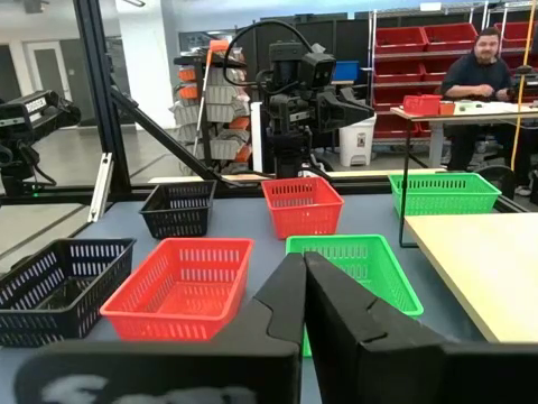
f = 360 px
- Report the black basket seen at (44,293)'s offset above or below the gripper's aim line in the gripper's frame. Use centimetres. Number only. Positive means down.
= 19.5
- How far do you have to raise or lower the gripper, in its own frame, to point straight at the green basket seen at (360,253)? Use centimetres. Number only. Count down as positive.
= 14.7
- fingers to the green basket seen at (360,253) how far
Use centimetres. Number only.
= 33.4
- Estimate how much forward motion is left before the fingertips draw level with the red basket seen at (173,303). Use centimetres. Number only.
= 24.9
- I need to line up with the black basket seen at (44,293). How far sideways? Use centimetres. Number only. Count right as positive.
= -27.4
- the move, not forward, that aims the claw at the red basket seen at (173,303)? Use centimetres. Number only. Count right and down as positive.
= (-11.5, 19.4)
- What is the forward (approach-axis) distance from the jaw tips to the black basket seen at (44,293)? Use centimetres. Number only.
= 26.8
